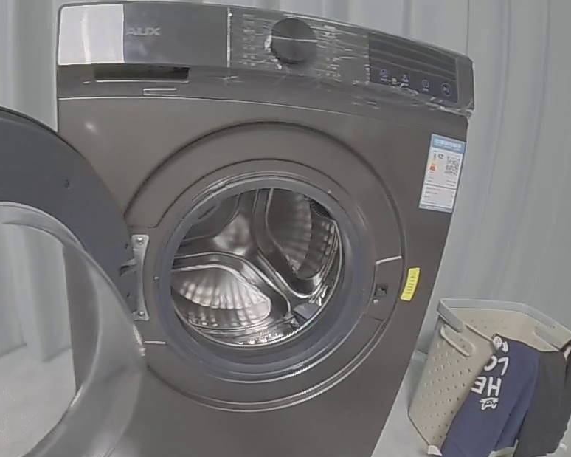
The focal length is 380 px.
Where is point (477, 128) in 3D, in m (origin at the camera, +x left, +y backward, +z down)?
(-0.633, -1.273, -0.336)

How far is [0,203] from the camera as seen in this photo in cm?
26.7

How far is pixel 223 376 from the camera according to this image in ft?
1.910

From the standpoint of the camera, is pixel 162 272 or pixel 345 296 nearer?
pixel 162 272

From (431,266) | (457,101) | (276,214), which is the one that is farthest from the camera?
(276,214)

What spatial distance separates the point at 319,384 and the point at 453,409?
0.452 meters

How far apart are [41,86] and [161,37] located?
63.4 centimetres

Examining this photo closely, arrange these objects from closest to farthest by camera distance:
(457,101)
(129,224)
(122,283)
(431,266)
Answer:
(122,283) → (129,224) → (457,101) → (431,266)

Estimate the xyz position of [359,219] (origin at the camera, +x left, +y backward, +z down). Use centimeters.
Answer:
(-11.0, -59.4, -1.4)

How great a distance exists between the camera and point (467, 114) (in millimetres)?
584

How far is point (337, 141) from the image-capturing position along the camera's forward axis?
21.75 inches

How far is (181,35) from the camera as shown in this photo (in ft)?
1.498

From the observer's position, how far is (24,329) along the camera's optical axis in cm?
95.5

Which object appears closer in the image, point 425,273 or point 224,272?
point 425,273

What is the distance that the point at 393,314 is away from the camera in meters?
0.645

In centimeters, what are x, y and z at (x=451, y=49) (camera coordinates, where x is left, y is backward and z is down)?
(-51.9, -116.2, -54.6)

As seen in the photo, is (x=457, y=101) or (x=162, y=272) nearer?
(x=162, y=272)

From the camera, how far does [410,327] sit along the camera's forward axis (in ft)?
2.167

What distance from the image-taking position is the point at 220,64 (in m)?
0.473

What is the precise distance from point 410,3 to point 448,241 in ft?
2.461

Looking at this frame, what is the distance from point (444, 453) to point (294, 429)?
0.413 m

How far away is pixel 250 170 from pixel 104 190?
0.205 metres

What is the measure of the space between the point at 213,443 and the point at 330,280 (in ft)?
1.175
